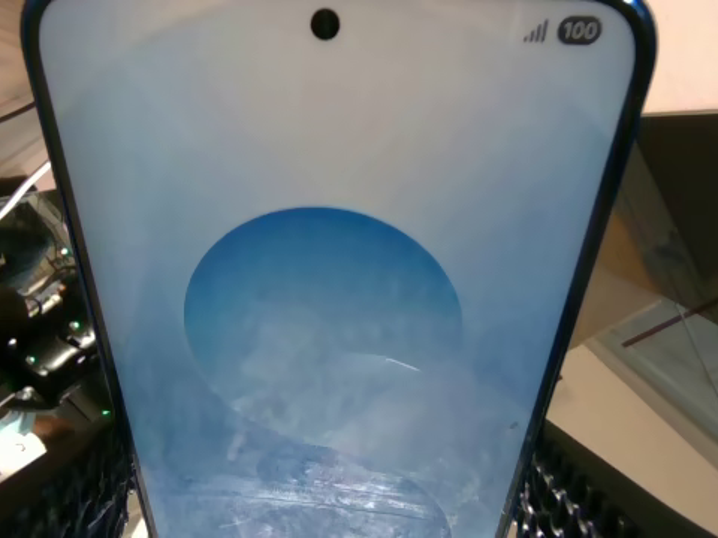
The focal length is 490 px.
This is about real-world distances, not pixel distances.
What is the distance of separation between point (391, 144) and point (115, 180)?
3.8 centimetres

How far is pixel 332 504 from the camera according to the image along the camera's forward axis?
0.309ft

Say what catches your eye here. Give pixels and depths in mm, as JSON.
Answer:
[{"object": "phone", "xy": [326, 299], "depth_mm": 73}]

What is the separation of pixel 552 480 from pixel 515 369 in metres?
0.02

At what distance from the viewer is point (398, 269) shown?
0.07m

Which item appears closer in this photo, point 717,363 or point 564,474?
point 564,474

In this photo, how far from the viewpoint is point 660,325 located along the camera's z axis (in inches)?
115.67

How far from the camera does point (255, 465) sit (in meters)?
0.09

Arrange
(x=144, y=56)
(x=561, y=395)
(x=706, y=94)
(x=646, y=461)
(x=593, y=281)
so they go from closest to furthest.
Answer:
(x=144, y=56), (x=706, y=94), (x=593, y=281), (x=646, y=461), (x=561, y=395)

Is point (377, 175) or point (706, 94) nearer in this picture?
point (377, 175)

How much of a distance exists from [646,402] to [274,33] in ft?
11.34

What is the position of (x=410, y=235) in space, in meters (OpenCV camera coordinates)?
(0.007, -0.005, 0.069)

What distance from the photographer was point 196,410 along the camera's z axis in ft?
0.27

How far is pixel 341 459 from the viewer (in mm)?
88

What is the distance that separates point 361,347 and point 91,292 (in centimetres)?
4.3

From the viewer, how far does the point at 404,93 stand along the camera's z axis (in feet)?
0.20

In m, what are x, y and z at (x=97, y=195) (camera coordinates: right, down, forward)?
(-0.037, -0.011, 0.067)

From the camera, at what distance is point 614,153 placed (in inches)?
2.49
